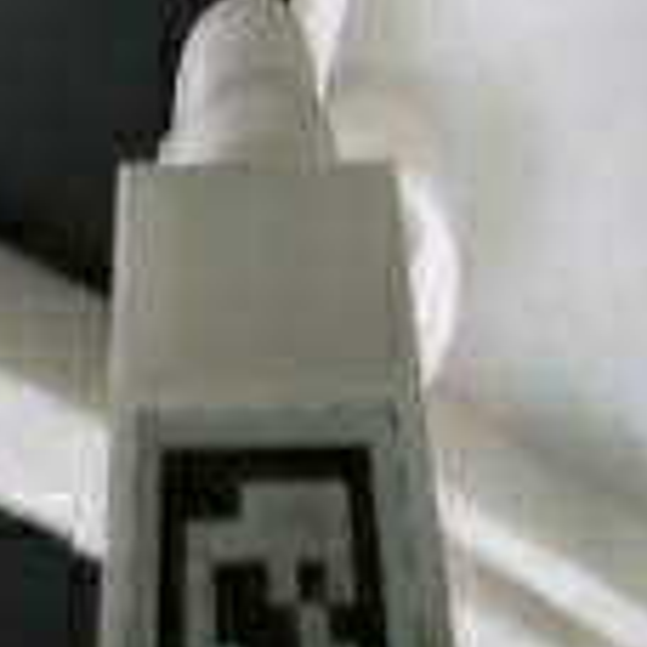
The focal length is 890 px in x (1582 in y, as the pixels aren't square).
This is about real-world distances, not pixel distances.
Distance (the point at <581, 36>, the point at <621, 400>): 52 mm
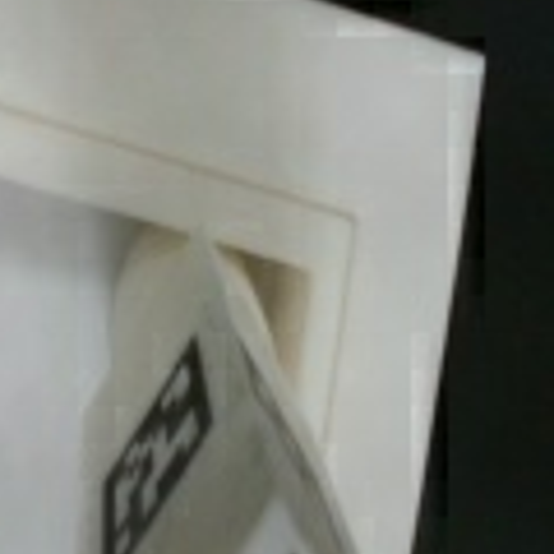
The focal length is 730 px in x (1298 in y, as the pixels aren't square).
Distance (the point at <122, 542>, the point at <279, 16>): 64 mm
